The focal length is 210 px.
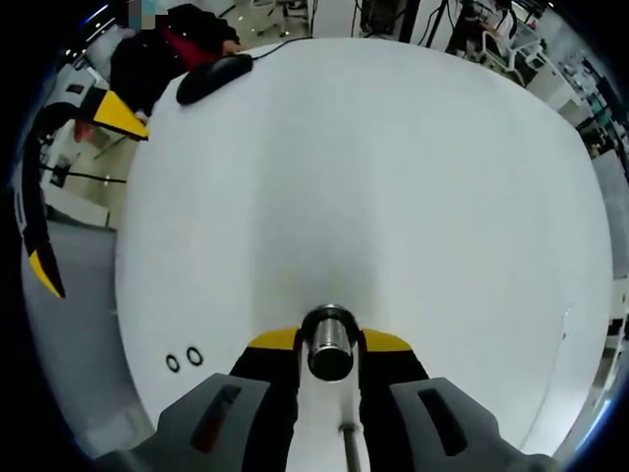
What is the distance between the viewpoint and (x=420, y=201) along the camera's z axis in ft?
0.503

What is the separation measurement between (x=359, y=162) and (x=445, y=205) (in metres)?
0.081

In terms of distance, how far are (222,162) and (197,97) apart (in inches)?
5.07

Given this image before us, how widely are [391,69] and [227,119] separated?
0.681 ft

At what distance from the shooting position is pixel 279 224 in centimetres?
15.4

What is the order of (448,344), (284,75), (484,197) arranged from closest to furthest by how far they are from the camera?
(448,344), (484,197), (284,75)

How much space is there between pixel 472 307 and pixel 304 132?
211 mm

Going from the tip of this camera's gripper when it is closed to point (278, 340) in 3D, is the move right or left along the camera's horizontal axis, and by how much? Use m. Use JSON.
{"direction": "left", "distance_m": 0.024}

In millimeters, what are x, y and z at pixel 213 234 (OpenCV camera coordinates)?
(-89, -5, 155)

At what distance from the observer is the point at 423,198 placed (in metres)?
0.154

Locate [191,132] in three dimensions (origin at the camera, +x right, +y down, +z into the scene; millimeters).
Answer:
(-149, -123, 179)

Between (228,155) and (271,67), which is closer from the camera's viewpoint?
(228,155)

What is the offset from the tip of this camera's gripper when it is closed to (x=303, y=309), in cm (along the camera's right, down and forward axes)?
(-1.8, -1.3, 1.7)

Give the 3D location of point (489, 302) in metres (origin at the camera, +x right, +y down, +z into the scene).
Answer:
(0.148, 0.054, 0.135)

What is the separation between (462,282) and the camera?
0.140 metres

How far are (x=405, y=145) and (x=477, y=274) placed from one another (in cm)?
13.0

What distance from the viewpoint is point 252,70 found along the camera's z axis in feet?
0.638

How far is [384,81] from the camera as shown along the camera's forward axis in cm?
18.1

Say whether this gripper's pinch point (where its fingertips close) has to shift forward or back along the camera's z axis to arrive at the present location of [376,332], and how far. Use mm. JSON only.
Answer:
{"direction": "back", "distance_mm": 28}

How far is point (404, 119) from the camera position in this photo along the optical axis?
16.9 cm

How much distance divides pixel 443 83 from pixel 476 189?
16.5 centimetres

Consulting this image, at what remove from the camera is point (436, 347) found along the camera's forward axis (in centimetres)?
13.1

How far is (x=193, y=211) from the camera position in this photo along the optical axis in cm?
16.0

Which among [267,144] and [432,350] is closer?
[432,350]

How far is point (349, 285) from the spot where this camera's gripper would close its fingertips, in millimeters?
39

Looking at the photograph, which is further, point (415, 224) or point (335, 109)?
point (335, 109)

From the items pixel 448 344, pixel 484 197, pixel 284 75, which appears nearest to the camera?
pixel 448 344
